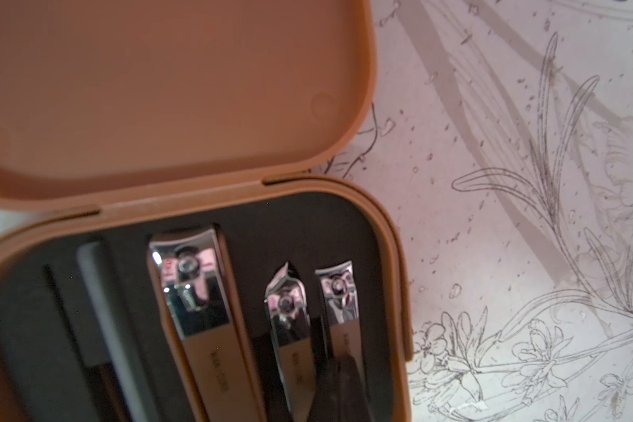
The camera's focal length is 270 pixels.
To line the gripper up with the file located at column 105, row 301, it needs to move 6.1 cm to the left.
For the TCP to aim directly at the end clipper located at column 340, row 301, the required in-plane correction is 0.0 cm to the right and 2.8 cm up.
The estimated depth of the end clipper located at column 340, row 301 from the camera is 8.6 cm.
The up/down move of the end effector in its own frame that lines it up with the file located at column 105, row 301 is 3.9 cm up.
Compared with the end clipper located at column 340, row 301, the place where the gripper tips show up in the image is lower.
